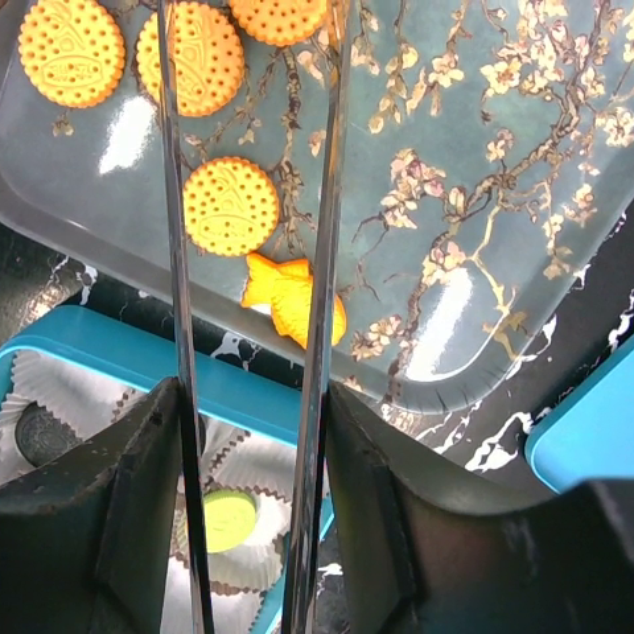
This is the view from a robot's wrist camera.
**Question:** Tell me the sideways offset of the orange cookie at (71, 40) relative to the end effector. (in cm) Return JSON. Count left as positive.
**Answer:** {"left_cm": 8.2}

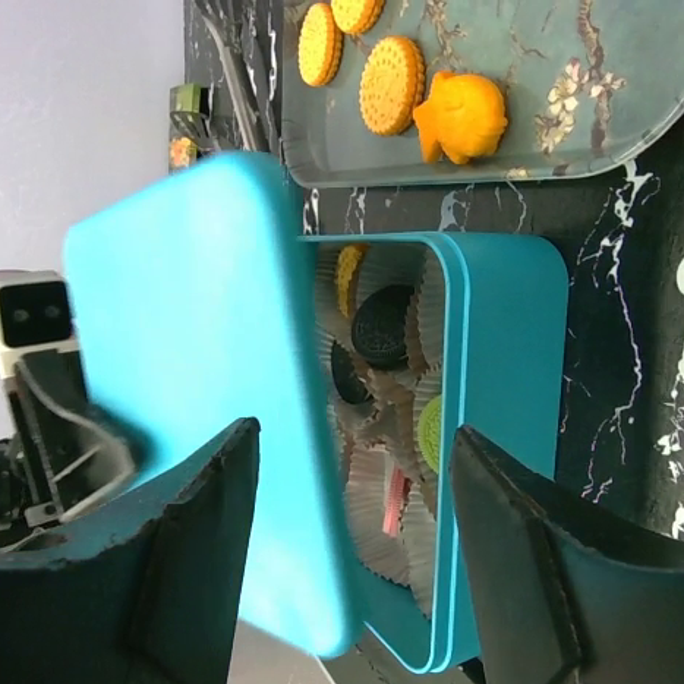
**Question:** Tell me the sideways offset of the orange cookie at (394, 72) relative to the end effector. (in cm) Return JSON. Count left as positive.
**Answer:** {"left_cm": -2.2}

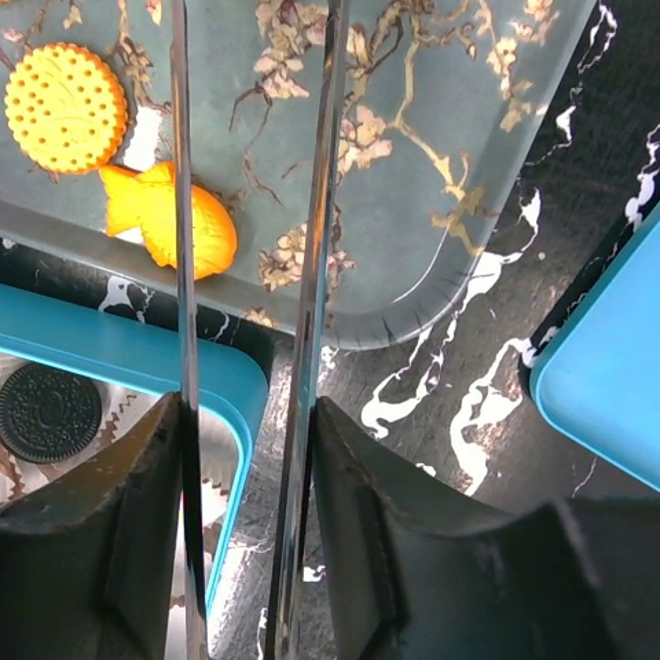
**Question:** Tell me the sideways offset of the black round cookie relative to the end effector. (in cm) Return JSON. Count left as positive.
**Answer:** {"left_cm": 9.1}

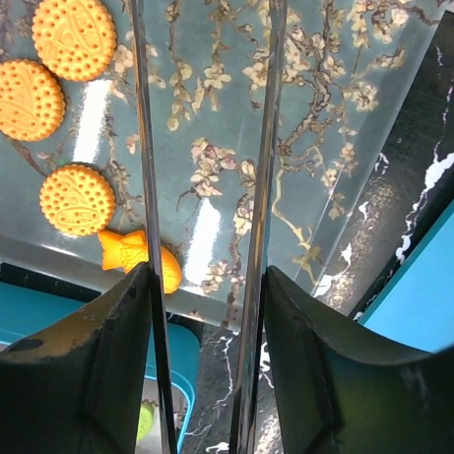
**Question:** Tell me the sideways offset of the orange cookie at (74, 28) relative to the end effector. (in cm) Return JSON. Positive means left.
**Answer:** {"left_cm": 7.6}

